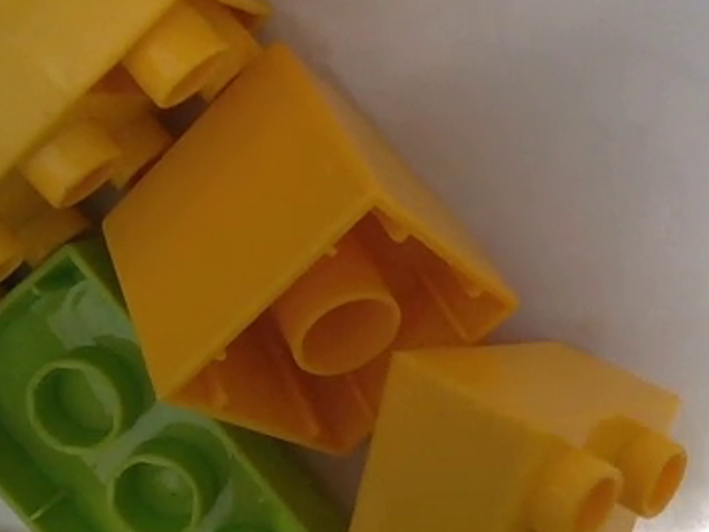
Q: Which one is deeper in the image, the sloped orange brick located at (289, 257) or the lime brick located at (130, 458)?
A: the lime brick
Q: The spot at pixel (291, 102) — depth? Roughly is fine. Don't use digits.
A: three inches
Q: What is the distance between the camera and the spot at pixel (497, 272)? Roughly is fine. Don't use digits.
A: four inches
Q: If I drew a straight line from the lime brick located at (130, 458) to the spot at pixel (497, 272), how long would it be? Roughly is fine. Don't use digits.
A: two inches
Q: how far away is the spot at pixel (320, 429) from the sloped orange brick located at (289, 257)
Roughly is fine. Don't use digits.
A: one inch
Q: Depth estimate for the spot at pixel (522, 326), please. Roughly is fine. Don't use digits.
A: four inches
Q: Estimate the distance between the camera and the spot at pixel (259, 33). Roughly is fine. Don't use digits.
A: four inches
Q: What depth would a depth sensor at the camera report for the spot at pixel (503, 59)? Roughly is fine. Don't use digits.
A: four inches
